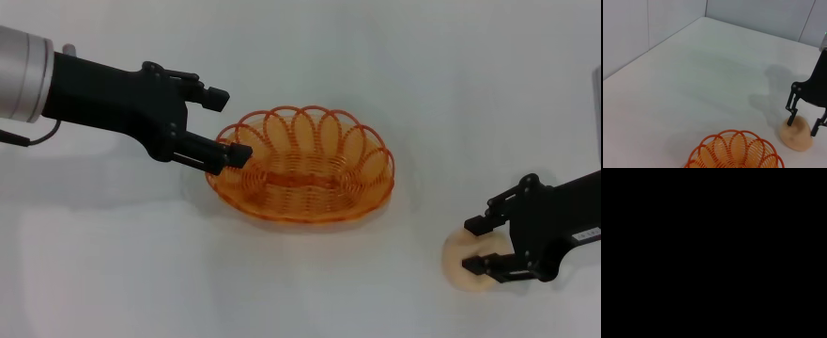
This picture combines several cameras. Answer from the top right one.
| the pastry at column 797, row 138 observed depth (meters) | 0.391 |
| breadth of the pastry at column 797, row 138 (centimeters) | 5.6 |
